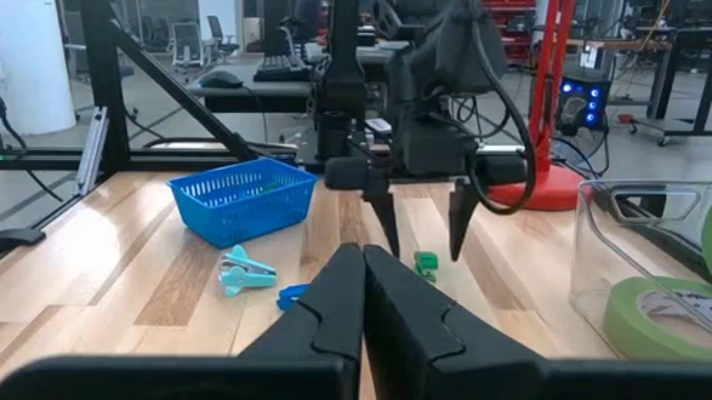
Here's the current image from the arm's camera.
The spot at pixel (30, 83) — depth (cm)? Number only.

323.5

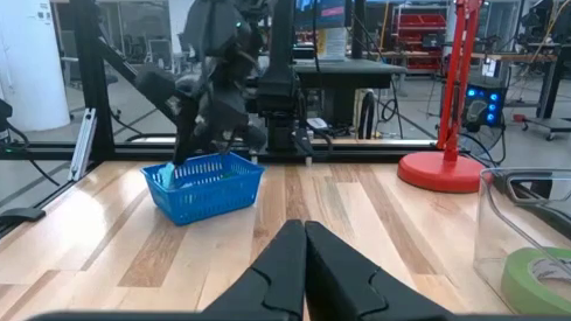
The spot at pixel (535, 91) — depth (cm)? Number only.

459.5

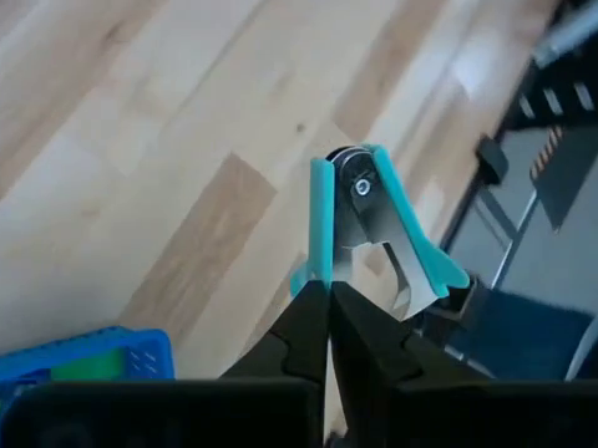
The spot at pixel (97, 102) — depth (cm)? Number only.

22.6

